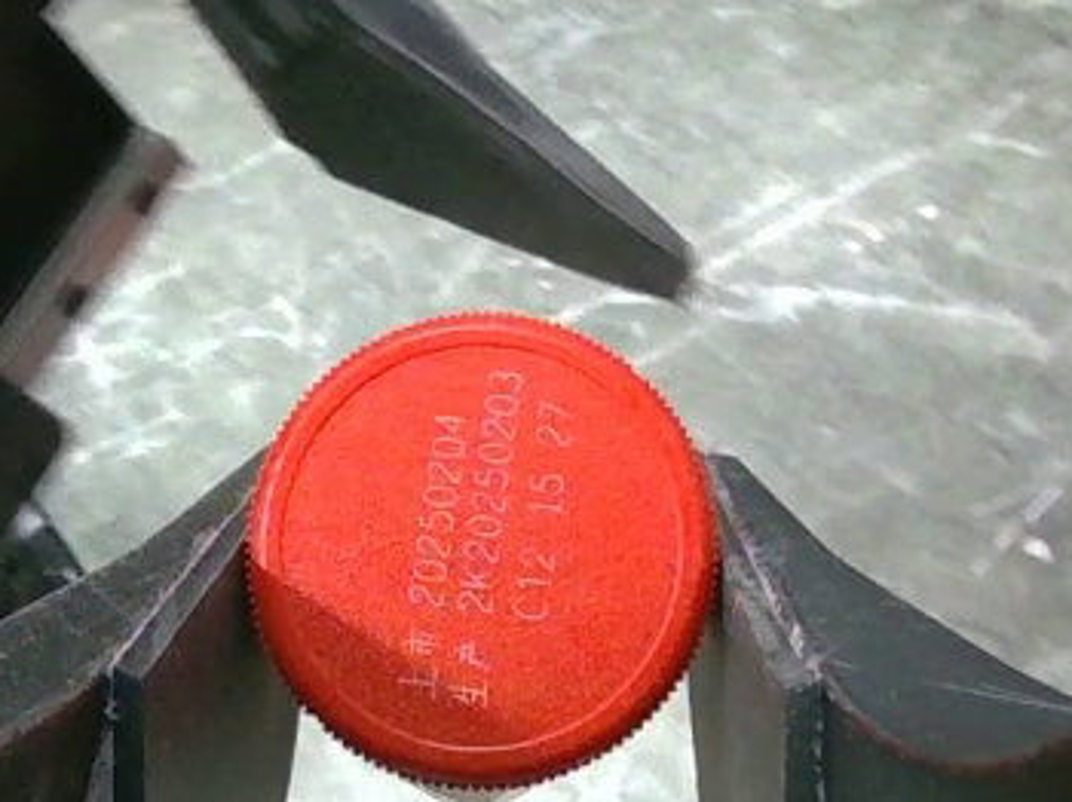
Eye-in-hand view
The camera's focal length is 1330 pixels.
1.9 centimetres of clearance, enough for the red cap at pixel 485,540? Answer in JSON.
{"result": false}

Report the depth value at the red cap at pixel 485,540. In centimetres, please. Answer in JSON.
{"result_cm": 10.9}

